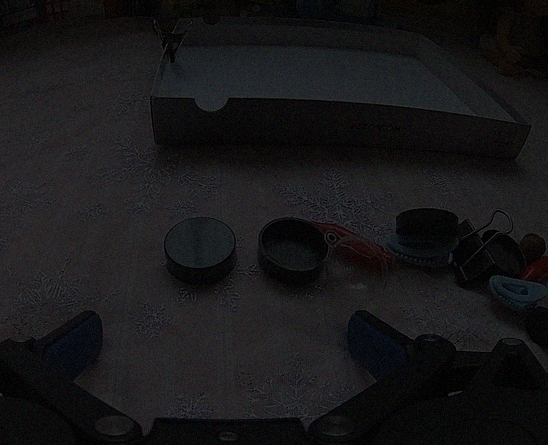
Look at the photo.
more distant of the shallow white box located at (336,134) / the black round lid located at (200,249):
The shallow white box
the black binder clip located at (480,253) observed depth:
17.5 cm
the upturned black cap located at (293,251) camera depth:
17.6 cm
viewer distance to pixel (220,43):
39.3 cm
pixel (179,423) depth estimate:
5.9 cm
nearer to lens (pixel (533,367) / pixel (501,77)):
Pixel (533,367)
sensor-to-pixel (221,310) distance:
15.4 cm
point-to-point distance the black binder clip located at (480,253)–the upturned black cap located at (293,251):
9.9 cm
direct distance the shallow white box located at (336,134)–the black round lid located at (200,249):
12.9 cm
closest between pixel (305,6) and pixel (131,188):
Pixel (131,188)
